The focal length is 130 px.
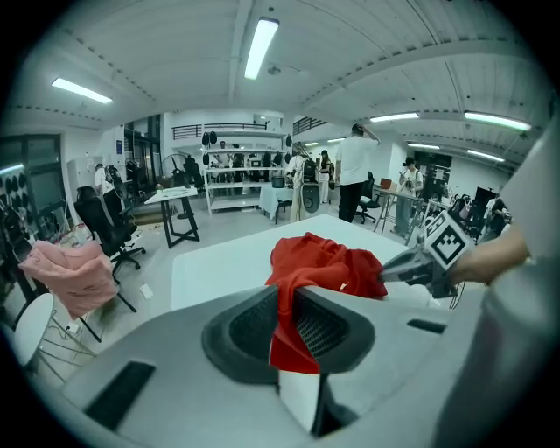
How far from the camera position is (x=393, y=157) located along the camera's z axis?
3.760 m

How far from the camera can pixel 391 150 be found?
3.648 m

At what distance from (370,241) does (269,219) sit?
2.350m

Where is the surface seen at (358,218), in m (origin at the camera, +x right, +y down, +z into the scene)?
(1.800, -0.060, 2.881)

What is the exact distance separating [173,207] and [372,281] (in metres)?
4.040

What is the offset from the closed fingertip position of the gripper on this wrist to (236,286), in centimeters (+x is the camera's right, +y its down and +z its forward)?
(-12.3, 11.2, 19.2)

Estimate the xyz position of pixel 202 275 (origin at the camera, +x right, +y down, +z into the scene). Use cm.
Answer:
(-22.5, 15.3, 32.3)

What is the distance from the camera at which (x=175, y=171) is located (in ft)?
7.457

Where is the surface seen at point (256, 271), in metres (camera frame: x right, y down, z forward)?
(-0.072, 0.144, 0.355)

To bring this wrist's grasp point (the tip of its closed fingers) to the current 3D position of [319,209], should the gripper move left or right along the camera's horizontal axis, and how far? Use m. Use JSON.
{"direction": "right", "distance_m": 0.989}

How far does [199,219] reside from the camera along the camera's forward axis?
8.581ft

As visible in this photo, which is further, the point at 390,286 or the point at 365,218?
the point at 365,218

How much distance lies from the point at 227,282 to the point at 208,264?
0.102 m

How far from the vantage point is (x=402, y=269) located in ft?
0.656

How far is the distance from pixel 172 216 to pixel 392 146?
23.625ft

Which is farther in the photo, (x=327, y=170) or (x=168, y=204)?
(x=327, y=170)

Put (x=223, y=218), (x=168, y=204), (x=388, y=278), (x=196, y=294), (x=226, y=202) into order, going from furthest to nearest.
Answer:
(x=226, y=202), (x=223, y=218), (x=168, y=204), (x=196, y=294), (x=388, y=278)

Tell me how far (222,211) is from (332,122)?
4.248m

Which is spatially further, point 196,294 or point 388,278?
point 196,294

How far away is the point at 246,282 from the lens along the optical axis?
31.7 cm

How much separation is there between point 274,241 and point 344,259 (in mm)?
294

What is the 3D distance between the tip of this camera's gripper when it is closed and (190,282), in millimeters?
333

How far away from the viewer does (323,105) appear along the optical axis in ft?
9.457

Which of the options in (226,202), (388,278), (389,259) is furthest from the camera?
(226,202)

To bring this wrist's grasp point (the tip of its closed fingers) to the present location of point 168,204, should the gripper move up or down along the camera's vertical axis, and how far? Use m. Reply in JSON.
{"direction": "up", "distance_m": 0.318}

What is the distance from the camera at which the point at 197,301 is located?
24.5cm

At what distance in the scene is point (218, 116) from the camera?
6297 millimetres
